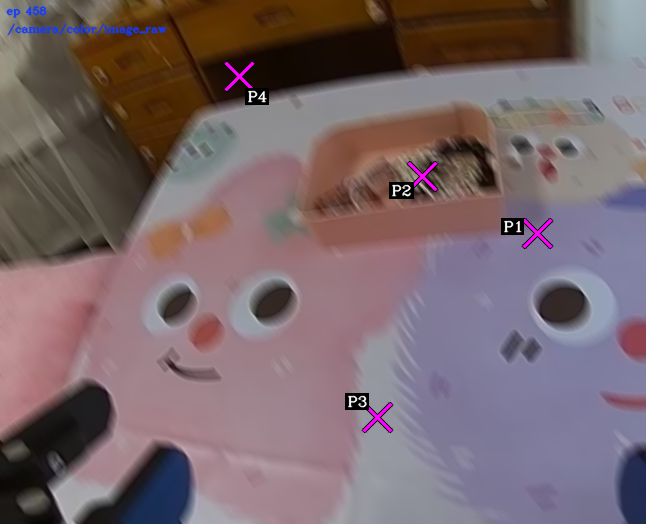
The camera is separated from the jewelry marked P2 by 450 mm.
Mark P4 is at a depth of 1321 mm.
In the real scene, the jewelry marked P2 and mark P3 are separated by 220 mm, point to point.
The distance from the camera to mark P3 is 352 mm.
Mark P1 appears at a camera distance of 402 mm.
